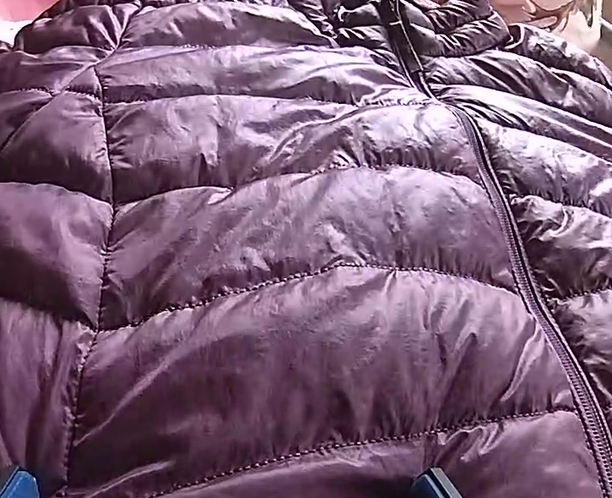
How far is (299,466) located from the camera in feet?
0.351

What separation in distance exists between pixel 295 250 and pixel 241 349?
0.119 ft

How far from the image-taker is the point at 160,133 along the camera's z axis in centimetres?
17.3

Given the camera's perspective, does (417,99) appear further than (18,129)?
Yes

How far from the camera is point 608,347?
147 millimetres

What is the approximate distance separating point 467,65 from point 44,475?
0.301 meters

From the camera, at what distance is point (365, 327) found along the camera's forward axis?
129mm

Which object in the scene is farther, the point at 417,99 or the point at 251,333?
the point at 417,99

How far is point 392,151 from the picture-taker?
0.191 m

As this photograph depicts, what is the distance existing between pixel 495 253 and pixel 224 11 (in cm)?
19.0

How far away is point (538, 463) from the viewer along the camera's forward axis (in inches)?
4.62

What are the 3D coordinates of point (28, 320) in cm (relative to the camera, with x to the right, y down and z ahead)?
(-7.4, 1.7, 12.5)

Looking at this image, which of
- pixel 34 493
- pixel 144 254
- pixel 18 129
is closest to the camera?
pixel 34 493

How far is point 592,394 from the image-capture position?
136 mm

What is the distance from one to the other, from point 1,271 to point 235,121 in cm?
9.8

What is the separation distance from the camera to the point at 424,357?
12.8cm

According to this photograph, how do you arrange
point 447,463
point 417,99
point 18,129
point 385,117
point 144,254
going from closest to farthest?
point 447,463 < point 144,254 < point 18,129 < point 385,117 < point 417,99

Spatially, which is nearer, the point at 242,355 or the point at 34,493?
the point at 34,493

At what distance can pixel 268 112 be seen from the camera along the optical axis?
0.197 metres

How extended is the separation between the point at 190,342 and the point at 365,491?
5.4 centimetres

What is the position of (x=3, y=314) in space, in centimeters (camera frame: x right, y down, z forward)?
(-8.2, 1.6, 12.5)

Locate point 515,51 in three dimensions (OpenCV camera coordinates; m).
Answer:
(0.146, -0.140, 0.323)

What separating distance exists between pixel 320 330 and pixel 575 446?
0.258ft
